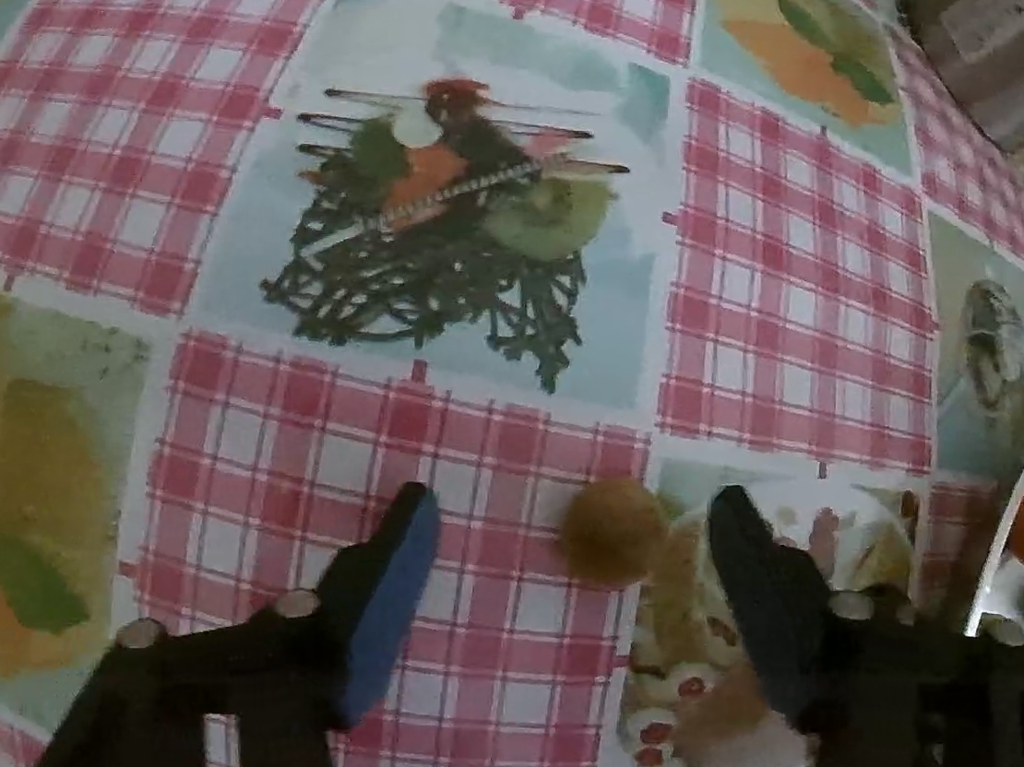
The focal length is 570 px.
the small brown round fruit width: 22 mm.
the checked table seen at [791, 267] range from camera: 172 mm.
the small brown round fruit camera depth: 117 mm.
